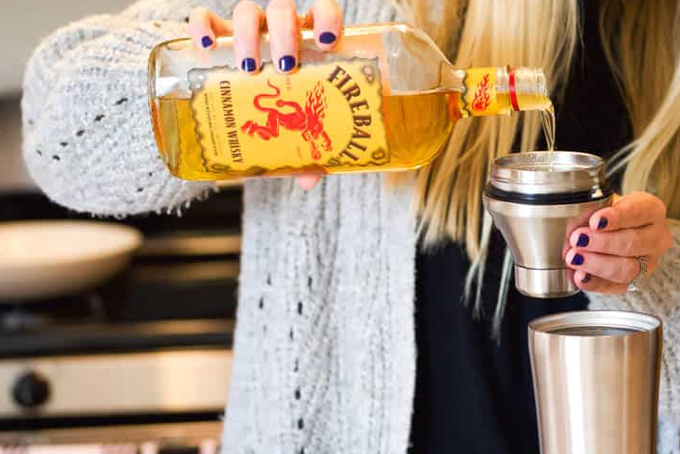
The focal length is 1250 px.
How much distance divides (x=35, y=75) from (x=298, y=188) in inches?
9.8

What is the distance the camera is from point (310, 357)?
1.12 metres

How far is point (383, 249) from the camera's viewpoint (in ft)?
3.67

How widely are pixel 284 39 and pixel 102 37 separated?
26cm

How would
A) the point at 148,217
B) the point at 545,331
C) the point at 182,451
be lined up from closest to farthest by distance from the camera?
the point at 545,331, the point at 182,451, the point at 148,217

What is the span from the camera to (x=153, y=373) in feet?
6.14

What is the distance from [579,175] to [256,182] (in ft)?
1.55

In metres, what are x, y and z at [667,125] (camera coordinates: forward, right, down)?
(1.07, 0.29, -0.09)

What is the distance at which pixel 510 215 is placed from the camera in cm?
74

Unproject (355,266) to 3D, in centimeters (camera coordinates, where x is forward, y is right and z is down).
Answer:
(113, 1, 4)

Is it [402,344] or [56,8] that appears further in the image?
[56,8]

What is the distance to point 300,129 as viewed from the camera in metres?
0.86

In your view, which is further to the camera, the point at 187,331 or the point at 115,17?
the point at 187,331

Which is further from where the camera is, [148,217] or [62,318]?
[148,217]

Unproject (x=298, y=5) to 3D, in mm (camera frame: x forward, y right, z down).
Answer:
(1146, -38, -204)

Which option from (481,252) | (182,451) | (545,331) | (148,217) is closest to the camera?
(545,331)

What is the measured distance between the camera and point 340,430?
3.72 ft

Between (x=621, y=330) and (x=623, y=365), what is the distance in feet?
0.11

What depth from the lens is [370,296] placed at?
1121 mm

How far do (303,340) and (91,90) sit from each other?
0.94 feet

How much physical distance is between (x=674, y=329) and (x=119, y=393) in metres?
1.08

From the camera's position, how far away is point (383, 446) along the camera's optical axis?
1.11m

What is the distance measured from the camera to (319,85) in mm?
861
